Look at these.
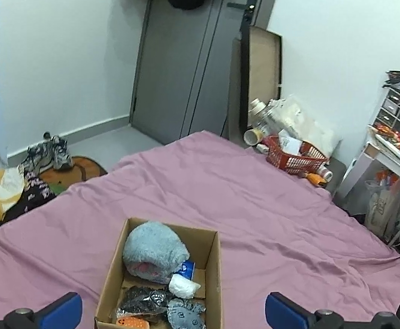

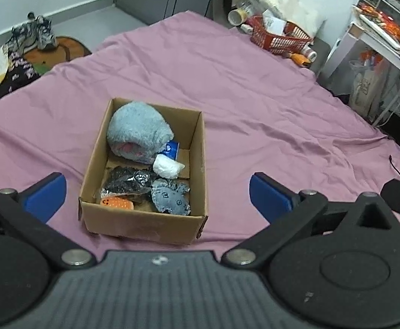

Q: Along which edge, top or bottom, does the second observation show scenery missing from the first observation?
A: bottom
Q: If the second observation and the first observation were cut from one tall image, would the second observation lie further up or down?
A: down
